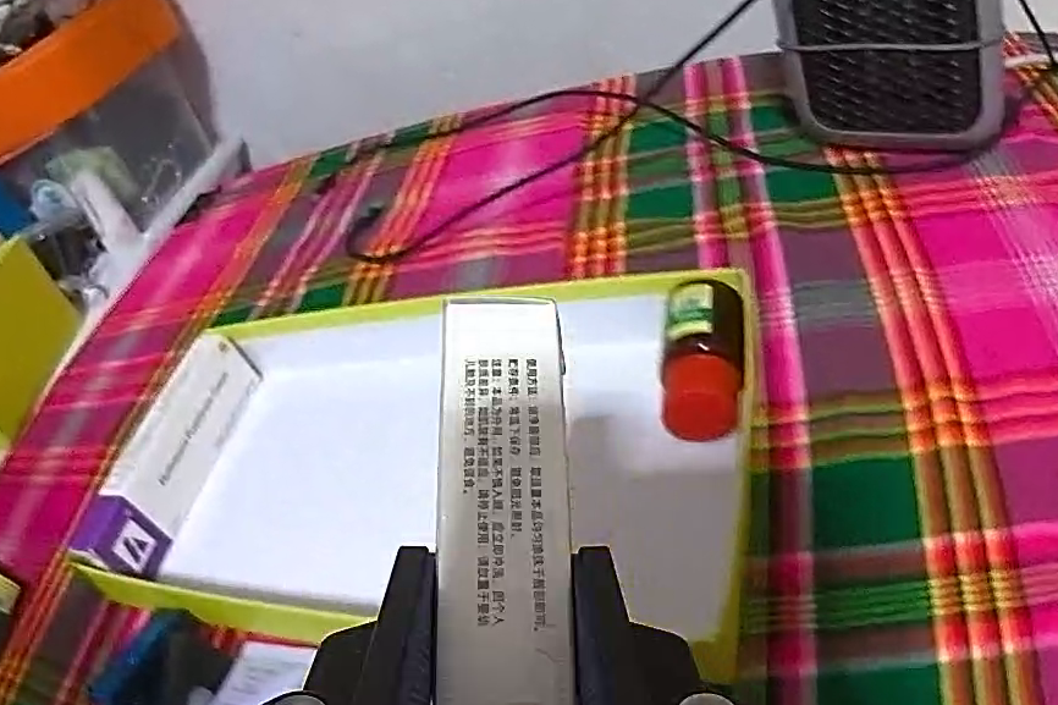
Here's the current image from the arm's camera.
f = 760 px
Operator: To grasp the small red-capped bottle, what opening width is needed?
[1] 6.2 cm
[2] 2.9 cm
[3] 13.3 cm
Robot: [2] 2.9 cm
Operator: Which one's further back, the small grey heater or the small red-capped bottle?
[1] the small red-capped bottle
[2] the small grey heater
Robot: [2] the small grey heater
